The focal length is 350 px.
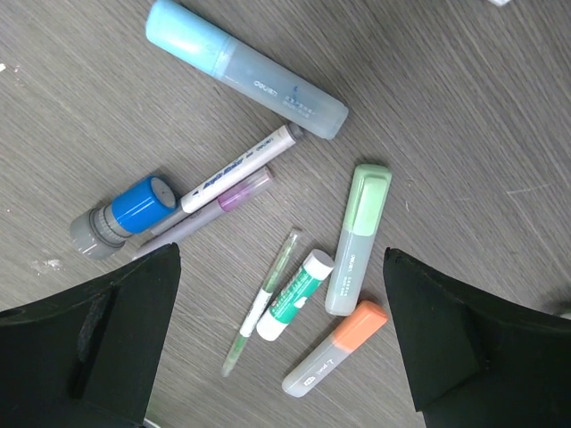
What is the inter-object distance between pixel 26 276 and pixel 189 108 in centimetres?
18.9

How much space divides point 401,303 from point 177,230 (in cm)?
16.2

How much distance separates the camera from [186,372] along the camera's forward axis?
0.31m

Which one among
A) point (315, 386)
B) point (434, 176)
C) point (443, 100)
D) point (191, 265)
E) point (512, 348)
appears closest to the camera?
point (512, 348)

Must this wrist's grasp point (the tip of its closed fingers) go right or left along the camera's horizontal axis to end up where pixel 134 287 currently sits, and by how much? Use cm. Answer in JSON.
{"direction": "left", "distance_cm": 4.3}

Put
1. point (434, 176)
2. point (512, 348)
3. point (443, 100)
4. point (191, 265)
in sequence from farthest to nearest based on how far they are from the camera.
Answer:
point (191, 265) > point (434, 176) > point (443, 100) > point (512, 348)

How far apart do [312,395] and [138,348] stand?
0.26m

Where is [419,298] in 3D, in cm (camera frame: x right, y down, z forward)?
(4.1, 2.6, 10.8)

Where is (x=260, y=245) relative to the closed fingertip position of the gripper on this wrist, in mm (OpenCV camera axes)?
(-16, 5, 104)

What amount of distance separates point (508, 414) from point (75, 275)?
28.6cm

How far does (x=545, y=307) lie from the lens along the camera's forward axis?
0.28 meters

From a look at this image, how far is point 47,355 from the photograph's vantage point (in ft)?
0.22

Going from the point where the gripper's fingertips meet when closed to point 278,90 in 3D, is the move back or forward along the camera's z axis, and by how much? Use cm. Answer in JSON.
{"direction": "forward", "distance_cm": 4.3}

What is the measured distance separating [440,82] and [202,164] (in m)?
0.15

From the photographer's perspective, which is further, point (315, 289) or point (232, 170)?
point (315, 289)

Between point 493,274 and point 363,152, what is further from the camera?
point 493,274

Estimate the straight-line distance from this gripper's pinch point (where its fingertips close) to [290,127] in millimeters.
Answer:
92

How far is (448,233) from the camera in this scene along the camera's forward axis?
248 millimetres

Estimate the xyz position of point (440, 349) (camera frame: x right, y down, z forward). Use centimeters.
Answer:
(4.2, 3.7, 9.4)

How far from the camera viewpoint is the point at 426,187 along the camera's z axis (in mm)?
233

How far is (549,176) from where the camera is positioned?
22.9cm

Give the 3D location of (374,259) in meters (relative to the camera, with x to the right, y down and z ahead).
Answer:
(0.065, 0.034, 0.258)

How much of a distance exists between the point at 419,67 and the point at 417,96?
16mm

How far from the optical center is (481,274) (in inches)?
10.36

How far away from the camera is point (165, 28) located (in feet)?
0.58

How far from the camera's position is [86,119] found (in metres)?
0.21

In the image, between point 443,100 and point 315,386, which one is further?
point 315,386
